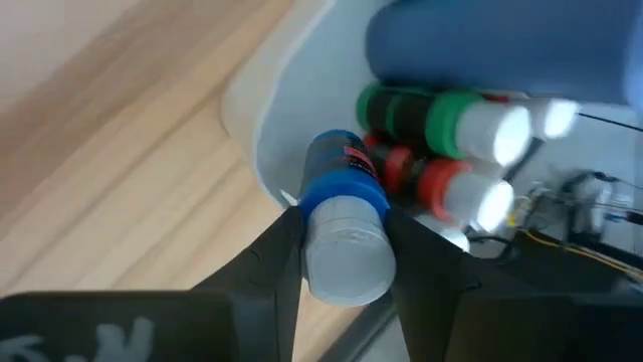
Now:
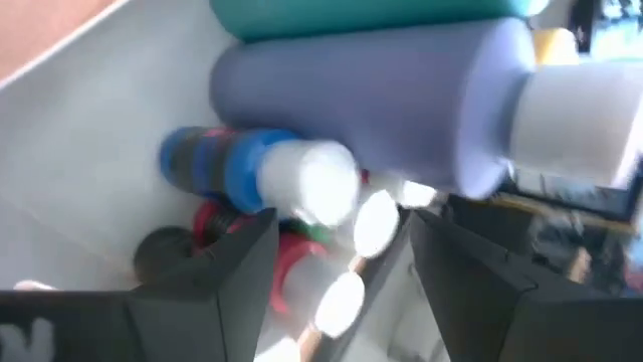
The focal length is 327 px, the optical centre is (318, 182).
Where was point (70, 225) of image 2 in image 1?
[152, 121]
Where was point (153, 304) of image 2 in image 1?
on the gripper
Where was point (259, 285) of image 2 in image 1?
on the gripper
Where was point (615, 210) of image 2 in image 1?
out of view
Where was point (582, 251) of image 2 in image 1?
out of view
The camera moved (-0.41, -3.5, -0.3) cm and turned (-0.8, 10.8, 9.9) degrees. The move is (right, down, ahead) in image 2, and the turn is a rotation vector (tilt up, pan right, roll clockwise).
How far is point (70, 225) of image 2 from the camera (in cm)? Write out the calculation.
In image 1: (152, 121)
Lens distortion: small
With the camera's turn undone = (152, 121) rotated by (0.8, -10.8, -9.9) degrees = (55, 147)
Parallax in y = 147 - 225 = -78 px
Pixels from centre = 147 - 182 = -35 px
Depth = (focal length * move down - pixels from centre * move ahead) / parallax = (327 * (-3.5) - (-35) * (-0.3)) / (-78) = (-1144.5 - 10.5) / (-78) = -1155 / (-78) = 14.8 cm
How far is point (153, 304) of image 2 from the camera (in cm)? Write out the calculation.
In image 1: it moves with the camera, so can't triangulate
Estimated depth: about 3.9 cm
